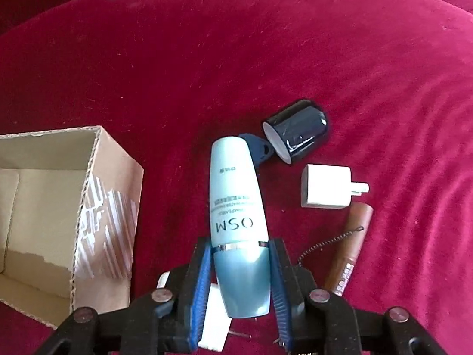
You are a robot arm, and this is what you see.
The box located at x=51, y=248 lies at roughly 178 mm from the camera.
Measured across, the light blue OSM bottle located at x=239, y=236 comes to 26 mm.
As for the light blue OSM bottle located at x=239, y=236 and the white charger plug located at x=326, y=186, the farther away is the white charger plug.
